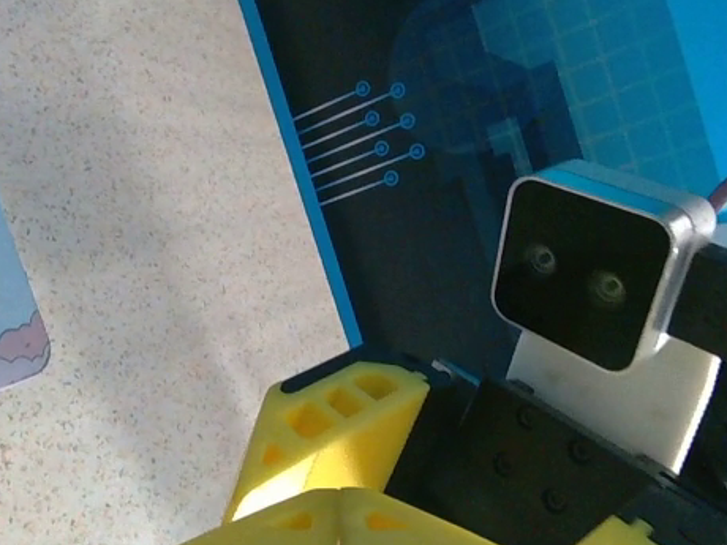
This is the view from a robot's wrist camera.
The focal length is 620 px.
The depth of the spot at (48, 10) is 42.6 centimetres.
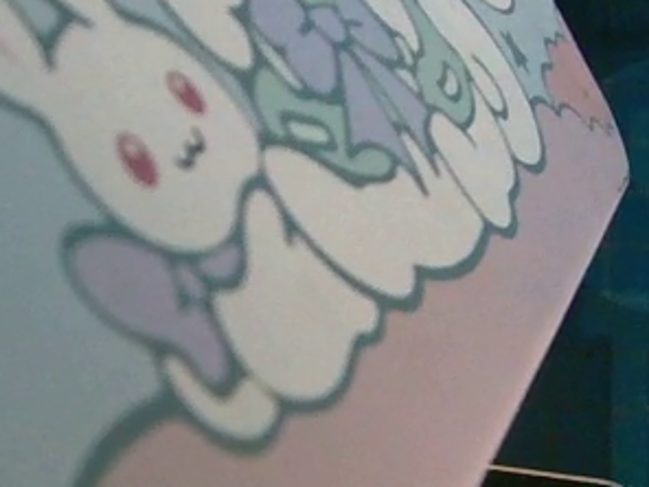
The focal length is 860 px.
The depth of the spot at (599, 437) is 61.7 centimetres.
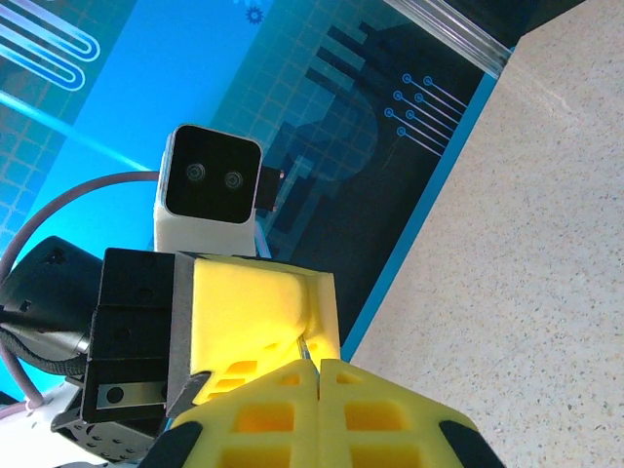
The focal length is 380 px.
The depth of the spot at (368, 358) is 62.0 centimetres.
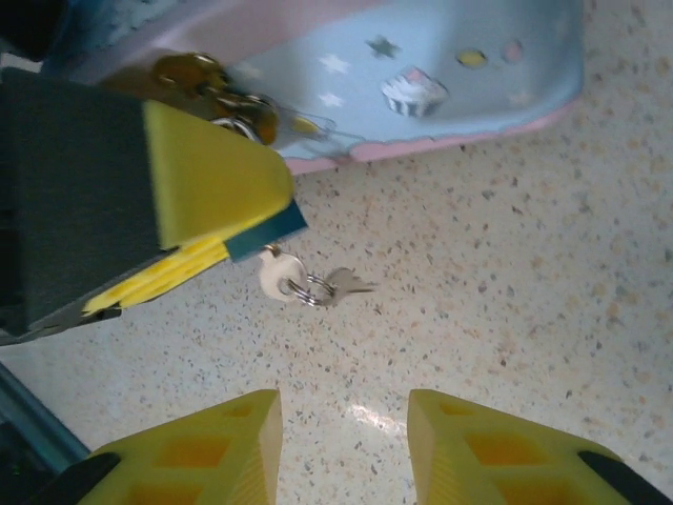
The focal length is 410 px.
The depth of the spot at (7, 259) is 9.1 centimetres.
